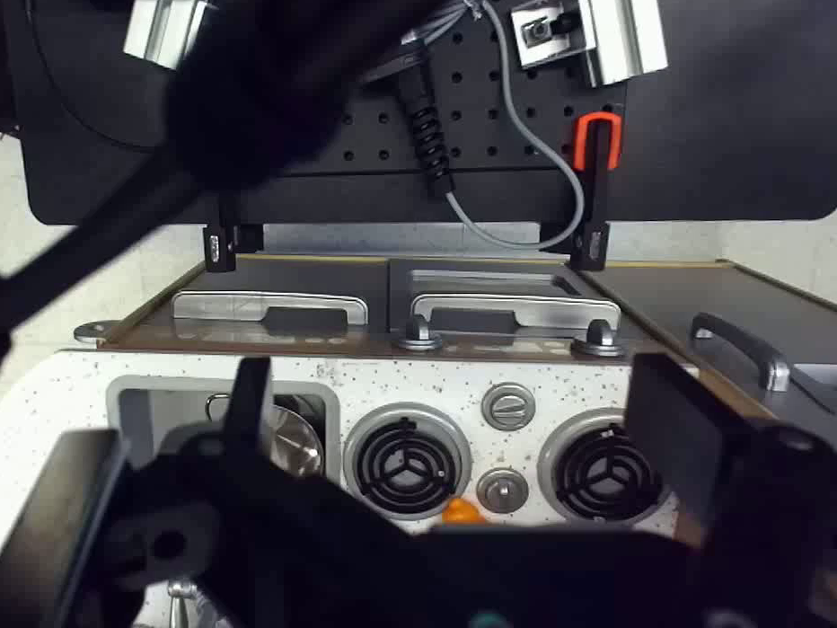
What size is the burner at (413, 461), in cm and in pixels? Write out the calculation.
Physical size ≈ 12.9 cm
Edge pixels: (345, 461), (468, 461)
Size in the image = 468 − 345 = 123 px
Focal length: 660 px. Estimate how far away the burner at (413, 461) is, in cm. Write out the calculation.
Depth = focal length × physical size / size in the image = 660 × 12.9 / 123 = 69.2 cm
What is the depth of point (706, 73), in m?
0.48
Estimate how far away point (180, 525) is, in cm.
10.2
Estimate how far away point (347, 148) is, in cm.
49.6
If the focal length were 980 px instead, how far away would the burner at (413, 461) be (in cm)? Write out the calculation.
Depth = focal length × physical size / size in the image = 980 × 12.9 / 123 = 102.8 cm
